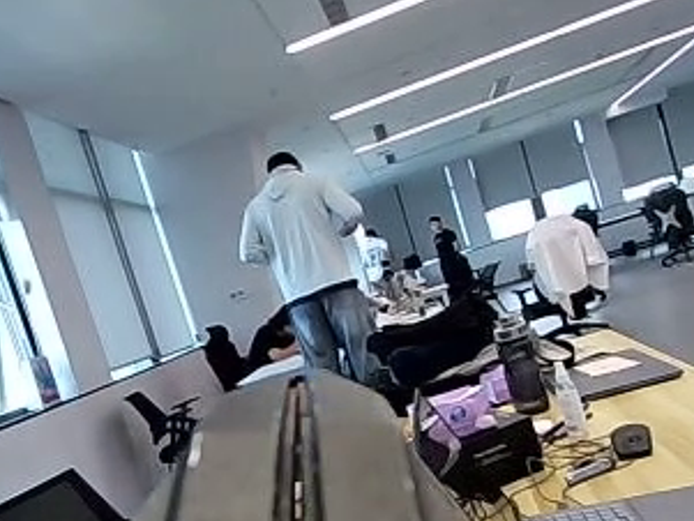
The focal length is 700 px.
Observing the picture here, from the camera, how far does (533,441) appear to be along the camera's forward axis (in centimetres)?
117.3

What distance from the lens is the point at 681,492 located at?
2.980 feet

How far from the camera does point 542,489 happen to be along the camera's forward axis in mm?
1082

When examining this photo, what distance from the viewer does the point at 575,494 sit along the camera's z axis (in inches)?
40.46

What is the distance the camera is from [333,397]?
0.088 metres

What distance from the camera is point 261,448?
0.258ft

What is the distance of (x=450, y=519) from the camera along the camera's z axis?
0.071m

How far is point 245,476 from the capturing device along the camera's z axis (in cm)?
7.4

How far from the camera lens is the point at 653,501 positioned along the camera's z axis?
90.3 centimetres
